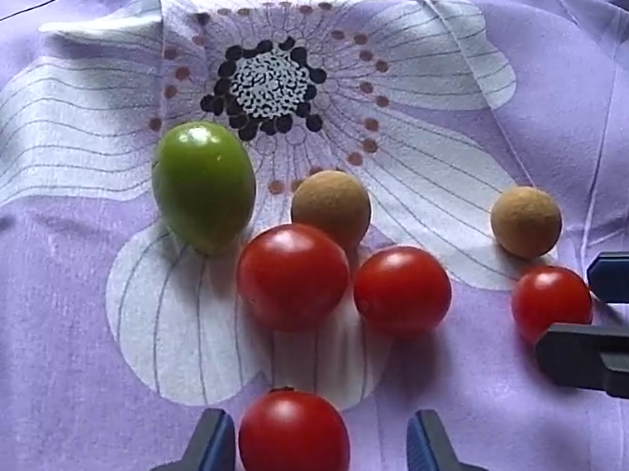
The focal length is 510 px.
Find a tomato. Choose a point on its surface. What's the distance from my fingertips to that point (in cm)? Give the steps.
Where the fingertips would meet: pixel (328, 429), depth ≈ 13.1 cm
Tomato: pixel (293, 440), depth ≈ 11.0 cm
Ahead = object depth - fingertip depth = 11.0 - 13.1 = -2.1 cm
Right of the fingertips ≈ -0.8 cm
Down from the fingertips ≈ -0.3 cm
Total distance = √(ahead² + right² + down²) = √((-2.1)² + (-0.8)² + (-0.3)²) = 2.3 cm
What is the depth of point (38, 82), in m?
0.157
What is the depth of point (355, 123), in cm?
19.3
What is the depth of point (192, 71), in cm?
18.1
